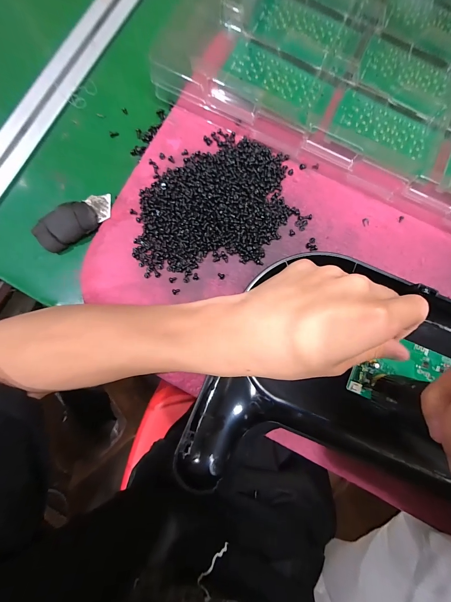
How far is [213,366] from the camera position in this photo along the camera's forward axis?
0.541 feet

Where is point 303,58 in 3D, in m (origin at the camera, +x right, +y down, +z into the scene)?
(0.078, -0.241, 0.272)

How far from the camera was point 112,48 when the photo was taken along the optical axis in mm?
281

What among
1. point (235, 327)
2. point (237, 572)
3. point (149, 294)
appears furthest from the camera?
point (237, 572)

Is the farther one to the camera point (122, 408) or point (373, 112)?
point (122, 408)

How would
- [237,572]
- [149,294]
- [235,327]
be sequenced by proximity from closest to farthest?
[235,327]
[149,294]
[237,572]

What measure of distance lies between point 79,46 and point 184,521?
0.515 meters

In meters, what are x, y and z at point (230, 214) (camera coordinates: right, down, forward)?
(0.005, -0.078, 0.246)

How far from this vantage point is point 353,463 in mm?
234

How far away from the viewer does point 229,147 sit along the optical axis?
0.862 feet

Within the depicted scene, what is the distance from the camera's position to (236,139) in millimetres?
265

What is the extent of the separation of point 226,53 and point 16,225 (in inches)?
10.14

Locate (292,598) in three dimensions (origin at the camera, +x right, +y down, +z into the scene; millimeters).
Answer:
(81, 355, 326)

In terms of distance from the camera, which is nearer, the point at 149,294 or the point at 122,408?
the point at 149,294

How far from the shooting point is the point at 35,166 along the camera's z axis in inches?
10.43

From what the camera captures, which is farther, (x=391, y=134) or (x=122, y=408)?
(x=122, y=408)

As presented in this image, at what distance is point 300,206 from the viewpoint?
10.28 inches

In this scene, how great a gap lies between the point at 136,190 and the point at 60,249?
0.089 metres

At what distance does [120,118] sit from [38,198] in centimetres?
11.3

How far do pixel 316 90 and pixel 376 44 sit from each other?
0.082m

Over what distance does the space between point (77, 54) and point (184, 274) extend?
0.263m

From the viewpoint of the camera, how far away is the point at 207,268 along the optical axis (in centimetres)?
25.2

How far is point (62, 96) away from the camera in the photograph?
10.91 inches
